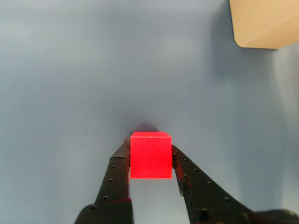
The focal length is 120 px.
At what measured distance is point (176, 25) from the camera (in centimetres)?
15.9

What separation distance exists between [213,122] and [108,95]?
0.481ft

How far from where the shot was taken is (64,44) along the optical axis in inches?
5.50

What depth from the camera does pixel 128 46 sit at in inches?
5.90

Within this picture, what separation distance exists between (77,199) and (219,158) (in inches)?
7.67

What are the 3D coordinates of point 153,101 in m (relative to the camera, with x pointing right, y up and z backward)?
(0.005, 0.014, -0.155)

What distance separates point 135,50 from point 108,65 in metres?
0.040

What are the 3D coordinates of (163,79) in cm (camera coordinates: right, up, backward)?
(1.9, 4.4, -15.7)

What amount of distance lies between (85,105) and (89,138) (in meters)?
0.041

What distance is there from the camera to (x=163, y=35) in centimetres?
15.6

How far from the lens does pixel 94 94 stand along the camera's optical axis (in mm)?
145

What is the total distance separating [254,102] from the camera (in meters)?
0.176

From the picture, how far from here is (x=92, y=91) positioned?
0.145 meters

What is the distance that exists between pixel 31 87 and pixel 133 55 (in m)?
0.130

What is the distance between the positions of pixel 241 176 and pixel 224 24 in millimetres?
218

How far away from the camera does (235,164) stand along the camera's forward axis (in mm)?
171

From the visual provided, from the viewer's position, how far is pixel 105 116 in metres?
0.147

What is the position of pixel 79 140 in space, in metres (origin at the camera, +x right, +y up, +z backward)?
(-0.086, -0.035, -0.142)
